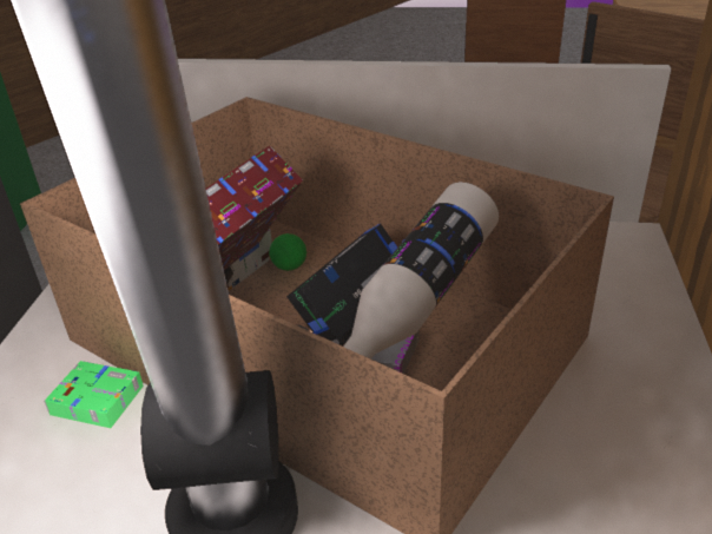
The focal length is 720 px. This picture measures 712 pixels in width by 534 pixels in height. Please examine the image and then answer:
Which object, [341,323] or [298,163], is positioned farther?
[298,163]

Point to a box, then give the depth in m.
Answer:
(94,394), 0.895 m

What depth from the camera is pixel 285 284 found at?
43.47 inches

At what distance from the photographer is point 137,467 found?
32.75 inches

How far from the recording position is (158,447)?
0.64 m

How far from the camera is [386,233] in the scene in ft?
3.30

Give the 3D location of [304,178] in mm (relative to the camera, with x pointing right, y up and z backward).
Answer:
(-82, 142, -1161)

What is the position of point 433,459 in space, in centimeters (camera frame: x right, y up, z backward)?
(7.0, -17.3, -64.7)

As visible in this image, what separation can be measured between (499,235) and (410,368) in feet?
0.72

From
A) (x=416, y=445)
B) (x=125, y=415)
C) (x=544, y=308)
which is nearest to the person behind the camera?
(x=416, y=445)

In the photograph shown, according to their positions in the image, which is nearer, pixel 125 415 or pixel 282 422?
pixel 282 422

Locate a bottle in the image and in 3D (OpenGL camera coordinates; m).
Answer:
[422, 269], at (0.073, -0.003, -0.782)

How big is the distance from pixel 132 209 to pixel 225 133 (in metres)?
0.70

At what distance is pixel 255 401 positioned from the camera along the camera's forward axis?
2.134 feet

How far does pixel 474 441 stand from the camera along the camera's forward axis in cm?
70.2

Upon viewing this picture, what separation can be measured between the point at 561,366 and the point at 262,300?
17.37 inches

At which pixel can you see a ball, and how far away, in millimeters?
(288, 251), 1096 millimeters

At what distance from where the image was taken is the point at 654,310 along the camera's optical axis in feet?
3.34

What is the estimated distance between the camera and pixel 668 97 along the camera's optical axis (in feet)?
6.79

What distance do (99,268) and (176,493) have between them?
0.28 m
